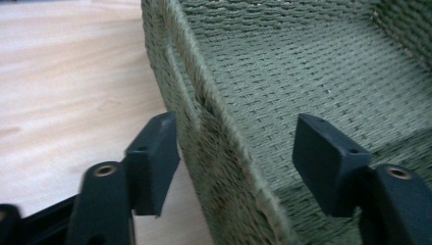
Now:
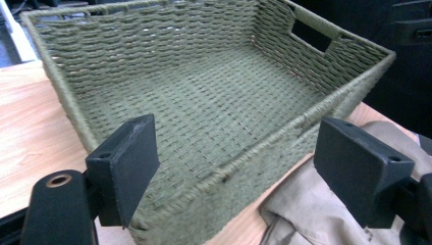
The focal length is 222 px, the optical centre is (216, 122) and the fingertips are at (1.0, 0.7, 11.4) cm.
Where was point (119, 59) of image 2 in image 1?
[220, 7]
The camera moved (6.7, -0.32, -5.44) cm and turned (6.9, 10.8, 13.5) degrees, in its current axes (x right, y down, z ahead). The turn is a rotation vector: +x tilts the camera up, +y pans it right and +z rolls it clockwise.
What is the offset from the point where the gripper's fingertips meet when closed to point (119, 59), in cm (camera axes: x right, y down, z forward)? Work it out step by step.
In image 1: (220, 7)
Lens distortion: small
Without the rotation = (220, 7) rotated by (-6.9, -10.8, -13.5) degrees = (156, 44)
Shift in x = 156 - 119 = 37 px
Pixels from centre = 156 - 216 = -60 px
Depth = (focal length * move right - pixels from centre * move ahead) / shift = (222 * 6.7 - (-60) * (-5.44)) / 37 = (1487.4 - 326.4) / 37 = 1161 / 37 = 31.4 cm
Right of the camera = (x - centre x) * depth / focal length = (119 - 216) * 31.4 / 222 = -13.7 cm
Down from the camera = (y - centre y) * depth / focal length = (59 - 122) * 31.4 / 222 = -8.9 cm
Offset = (right, down, depth) - fingertips = (-13.7, -8.9, 31.4) - (1.0, 0.7, 11.4) = (-14.7, -9.6, 20.0) cm
If I closed now, would that point be between the fingertips? no
